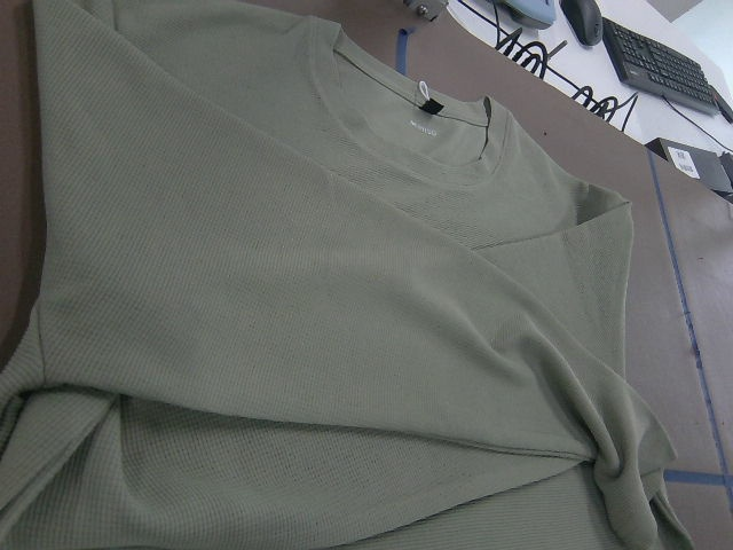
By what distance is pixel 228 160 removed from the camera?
0.311 metres

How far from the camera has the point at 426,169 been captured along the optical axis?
414 millimetres

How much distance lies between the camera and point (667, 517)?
42.1 cm

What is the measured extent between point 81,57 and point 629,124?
92.0 centimetres

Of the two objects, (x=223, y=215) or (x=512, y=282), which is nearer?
(x=223, y=215)

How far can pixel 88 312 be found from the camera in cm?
24.0

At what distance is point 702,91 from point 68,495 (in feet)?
4.741

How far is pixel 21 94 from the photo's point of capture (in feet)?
0.844

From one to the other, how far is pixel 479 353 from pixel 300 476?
6.38 inches

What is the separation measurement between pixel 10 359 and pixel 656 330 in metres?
0.545

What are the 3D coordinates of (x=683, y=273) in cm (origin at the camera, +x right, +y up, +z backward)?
(36.8, 0.6, -62.0)

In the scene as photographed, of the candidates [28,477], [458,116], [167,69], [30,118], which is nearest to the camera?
[28,477]

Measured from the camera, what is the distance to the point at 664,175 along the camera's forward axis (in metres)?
0.688

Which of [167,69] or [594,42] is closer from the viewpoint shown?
[167,69]

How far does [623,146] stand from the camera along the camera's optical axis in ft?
2.119

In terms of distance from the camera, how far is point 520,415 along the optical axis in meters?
0.373

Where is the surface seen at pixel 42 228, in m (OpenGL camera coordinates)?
(-0.147, 0.023, -0.242)

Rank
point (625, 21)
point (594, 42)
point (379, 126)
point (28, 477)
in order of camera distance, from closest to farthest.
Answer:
point (28, 477) → point (379, 126) → point (594, 42) → point (625, 21)

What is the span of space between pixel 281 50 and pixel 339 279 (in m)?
0.167

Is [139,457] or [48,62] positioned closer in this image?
[139,457]

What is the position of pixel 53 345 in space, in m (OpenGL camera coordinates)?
(-0.130, -0.028, -0.220)

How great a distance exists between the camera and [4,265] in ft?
0.750

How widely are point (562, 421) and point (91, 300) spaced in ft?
1.066
